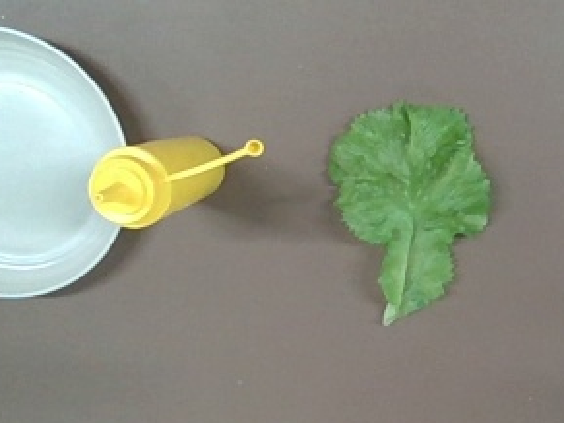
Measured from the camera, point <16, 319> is 0.639 metres away.
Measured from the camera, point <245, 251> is 0.599 metres away.
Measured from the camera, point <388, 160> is 0.554 metres away.
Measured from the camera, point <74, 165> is 0.605 metres away.
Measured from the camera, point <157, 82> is 0.588 metres away.
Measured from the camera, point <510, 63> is 0.543 metres away.
